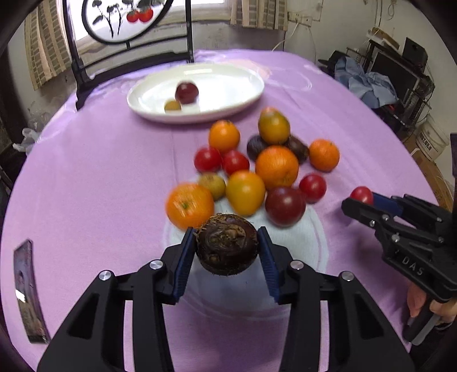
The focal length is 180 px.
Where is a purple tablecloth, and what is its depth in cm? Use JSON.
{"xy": [86, 171], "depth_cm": 19.6}
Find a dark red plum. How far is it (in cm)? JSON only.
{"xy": [285, 206], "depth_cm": 14.2}
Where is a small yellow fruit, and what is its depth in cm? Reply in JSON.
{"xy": [173, 106], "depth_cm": 24.9}
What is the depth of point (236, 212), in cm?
15.9
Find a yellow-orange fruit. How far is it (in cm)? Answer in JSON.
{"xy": [245, 192], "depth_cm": 15.2}
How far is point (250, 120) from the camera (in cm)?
25.6
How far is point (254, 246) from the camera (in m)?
0.104
